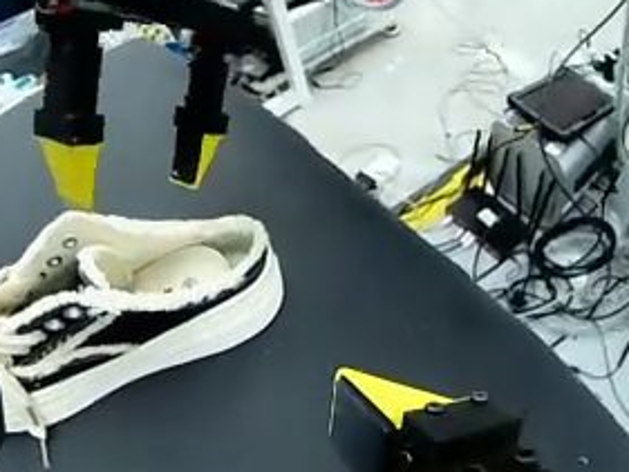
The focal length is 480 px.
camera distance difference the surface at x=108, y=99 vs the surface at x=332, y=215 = 20.2 centimetres
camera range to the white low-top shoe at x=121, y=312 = 23.3 centimetres
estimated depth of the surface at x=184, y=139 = 27.4 centimetres
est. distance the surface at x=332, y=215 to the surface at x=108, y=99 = 38.1 centimetres
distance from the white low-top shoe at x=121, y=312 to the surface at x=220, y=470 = 10.9 centimetres
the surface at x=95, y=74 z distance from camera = 17.8 centimetres
